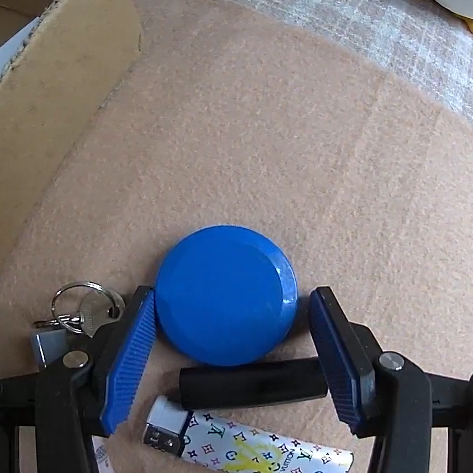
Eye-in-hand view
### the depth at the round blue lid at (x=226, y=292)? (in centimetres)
Roughly 11.2 cm

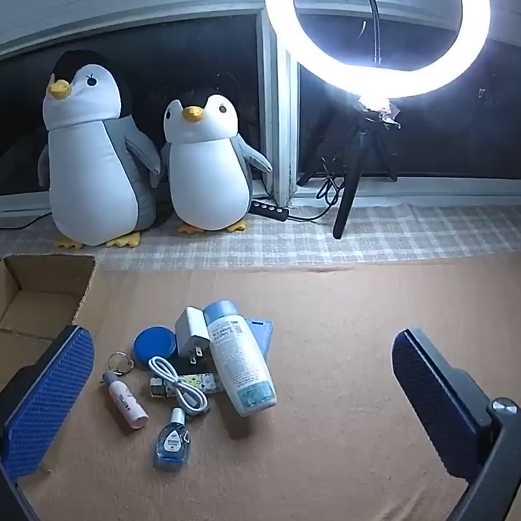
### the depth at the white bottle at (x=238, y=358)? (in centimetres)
Roughly 32.8 cm

